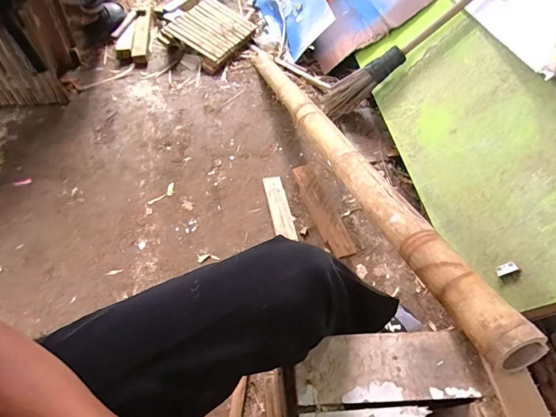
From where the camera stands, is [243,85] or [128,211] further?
[243,85]

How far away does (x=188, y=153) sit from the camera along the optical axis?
1153mm

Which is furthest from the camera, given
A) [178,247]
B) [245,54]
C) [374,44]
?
[245,54]

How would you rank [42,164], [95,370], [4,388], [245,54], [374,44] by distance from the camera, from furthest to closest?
[245,54]
[374,44]
[42,164]
[95,370]
[4,388]

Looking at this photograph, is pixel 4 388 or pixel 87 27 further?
pixel 87 27

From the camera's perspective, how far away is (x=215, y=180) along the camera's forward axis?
3.596 ft

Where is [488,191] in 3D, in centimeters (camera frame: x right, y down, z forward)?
(49.1, -4.0, 89.1)

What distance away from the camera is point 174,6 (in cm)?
152.0

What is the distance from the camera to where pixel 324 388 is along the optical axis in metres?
0.458

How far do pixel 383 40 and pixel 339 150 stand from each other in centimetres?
75.5

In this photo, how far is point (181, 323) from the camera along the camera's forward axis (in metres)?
0.343

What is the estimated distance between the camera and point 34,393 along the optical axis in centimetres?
27.8

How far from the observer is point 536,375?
0.810 metres

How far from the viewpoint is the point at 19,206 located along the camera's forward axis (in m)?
0.993

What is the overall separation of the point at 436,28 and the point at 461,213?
627 millimetres

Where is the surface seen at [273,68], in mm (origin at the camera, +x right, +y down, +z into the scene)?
(-19, -505, 1278)

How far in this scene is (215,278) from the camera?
36.9 centimetres

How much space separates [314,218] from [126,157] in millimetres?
634

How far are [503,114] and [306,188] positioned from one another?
516mm

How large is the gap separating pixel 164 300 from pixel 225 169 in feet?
2.603

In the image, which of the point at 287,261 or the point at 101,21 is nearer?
the point at 287,261

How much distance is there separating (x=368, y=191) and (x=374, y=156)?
1.732ft

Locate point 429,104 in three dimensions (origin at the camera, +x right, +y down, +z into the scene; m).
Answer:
(0.444, -0.308, 1.098)
